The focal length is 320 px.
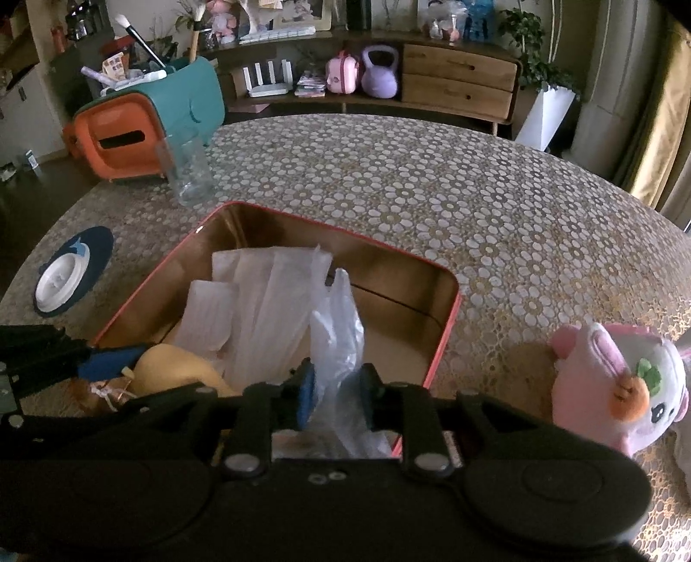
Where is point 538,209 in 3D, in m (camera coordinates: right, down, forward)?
(0.229, -0.098, 0.308)

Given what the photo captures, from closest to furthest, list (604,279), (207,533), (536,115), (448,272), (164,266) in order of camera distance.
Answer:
(207,533)
(448,272)
(164,266)
(604,279)
(536,115)

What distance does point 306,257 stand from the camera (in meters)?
0.226

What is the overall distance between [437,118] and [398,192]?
53.07 inches

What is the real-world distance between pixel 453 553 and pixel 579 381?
161 mm

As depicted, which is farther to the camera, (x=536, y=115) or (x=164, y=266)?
(x=536, y=115)

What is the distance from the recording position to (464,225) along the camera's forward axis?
29.3 centimetres

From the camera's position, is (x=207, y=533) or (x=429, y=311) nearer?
(x=207, y=533)

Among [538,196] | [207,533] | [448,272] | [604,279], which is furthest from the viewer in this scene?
[538,196]

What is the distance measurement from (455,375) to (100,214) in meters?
0.476

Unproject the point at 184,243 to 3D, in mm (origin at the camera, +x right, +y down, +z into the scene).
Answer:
(-110, -36, 207)

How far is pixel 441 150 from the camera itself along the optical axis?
14.99 inches

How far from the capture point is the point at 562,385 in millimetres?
156

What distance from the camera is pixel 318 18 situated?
3.948ft

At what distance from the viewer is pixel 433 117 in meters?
1.364

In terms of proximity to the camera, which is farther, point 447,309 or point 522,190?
point 522,190

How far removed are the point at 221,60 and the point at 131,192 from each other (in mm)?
1526

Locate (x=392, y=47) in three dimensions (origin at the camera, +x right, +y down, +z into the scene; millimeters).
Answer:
(236, -1097, 1102)

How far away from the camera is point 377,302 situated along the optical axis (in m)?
0.236

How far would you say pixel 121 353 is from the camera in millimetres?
152

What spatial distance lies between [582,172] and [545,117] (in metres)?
1.122

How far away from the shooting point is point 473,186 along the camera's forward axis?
33.1 cm

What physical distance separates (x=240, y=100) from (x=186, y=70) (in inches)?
55.88
